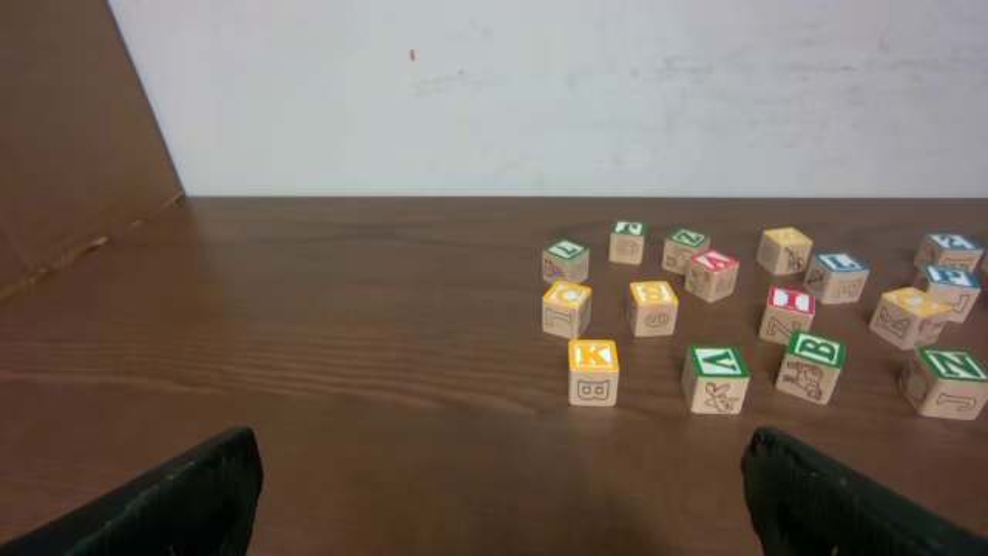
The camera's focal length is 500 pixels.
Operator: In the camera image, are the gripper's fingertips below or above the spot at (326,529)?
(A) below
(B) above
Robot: (B) above
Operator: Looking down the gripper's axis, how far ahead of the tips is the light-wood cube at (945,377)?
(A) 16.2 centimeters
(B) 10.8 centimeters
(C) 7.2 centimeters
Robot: (A) 16.2 centimeters
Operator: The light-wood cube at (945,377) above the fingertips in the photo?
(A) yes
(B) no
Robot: (A) yes
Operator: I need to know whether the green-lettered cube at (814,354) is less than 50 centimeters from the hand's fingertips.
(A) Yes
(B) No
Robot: (A) Yes
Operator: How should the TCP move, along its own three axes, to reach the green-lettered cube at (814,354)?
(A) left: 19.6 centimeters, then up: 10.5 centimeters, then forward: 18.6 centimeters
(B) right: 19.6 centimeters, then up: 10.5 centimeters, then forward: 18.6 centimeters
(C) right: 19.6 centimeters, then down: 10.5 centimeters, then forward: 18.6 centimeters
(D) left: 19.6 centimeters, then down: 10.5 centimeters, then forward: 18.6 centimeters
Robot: (C) right: 19.6 centimeters, then down: 10.5 centimeters, then forward: 18.6 centimeters
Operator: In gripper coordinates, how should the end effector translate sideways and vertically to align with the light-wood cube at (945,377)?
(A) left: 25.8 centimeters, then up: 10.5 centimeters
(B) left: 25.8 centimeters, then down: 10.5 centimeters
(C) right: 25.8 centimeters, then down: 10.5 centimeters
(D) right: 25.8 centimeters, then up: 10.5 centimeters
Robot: (C) right: 25.8 centimeters, then down: 10.5 centimeters
